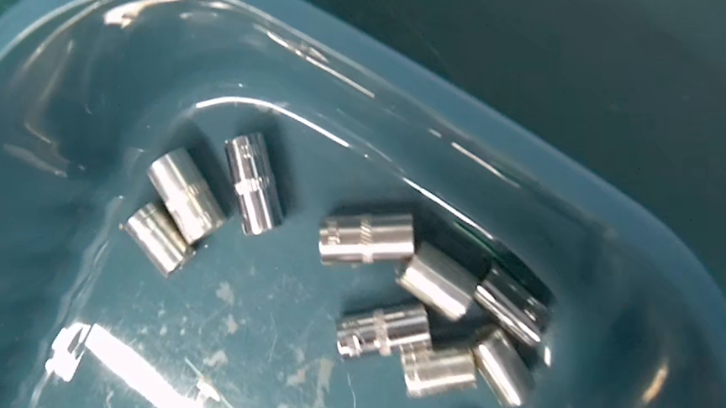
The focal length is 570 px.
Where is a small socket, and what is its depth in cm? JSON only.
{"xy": [174, 175], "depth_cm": 15.7}
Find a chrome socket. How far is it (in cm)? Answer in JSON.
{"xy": [353, 238], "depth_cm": 15.5}
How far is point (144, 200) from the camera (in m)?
0.166
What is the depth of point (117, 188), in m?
0.165
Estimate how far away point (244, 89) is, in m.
0.158
